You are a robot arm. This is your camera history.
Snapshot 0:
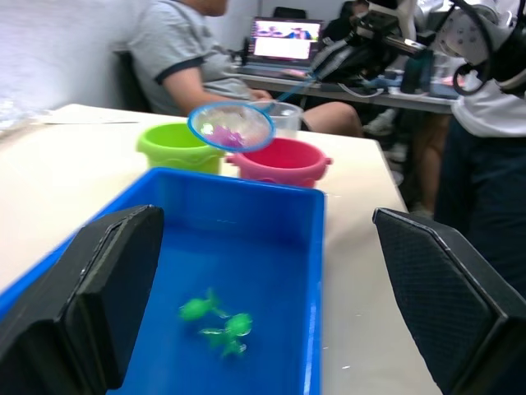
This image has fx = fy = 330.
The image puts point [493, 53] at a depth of 351 mm.
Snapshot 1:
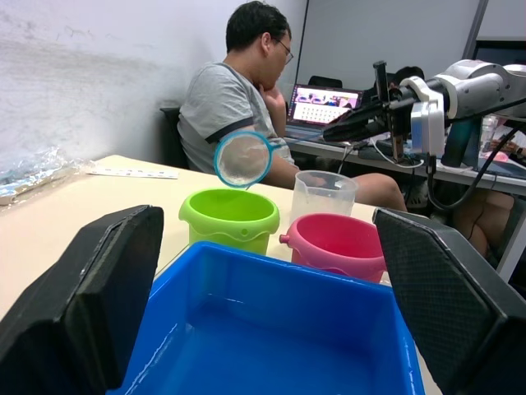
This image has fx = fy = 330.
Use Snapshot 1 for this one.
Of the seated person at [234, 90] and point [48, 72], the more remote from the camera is the seated person at [234, 90].
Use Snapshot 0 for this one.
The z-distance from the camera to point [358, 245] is 392 mm.
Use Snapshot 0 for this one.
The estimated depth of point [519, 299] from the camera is 56 mm.
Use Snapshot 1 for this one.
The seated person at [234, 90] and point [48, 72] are 481 mm apart.
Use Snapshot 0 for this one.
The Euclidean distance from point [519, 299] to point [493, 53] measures 401 mm.
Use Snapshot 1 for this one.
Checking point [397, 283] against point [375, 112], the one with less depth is point [397, 283].
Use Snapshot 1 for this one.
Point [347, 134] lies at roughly 396 mm from the camera.
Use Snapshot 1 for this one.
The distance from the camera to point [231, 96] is 975 mm.
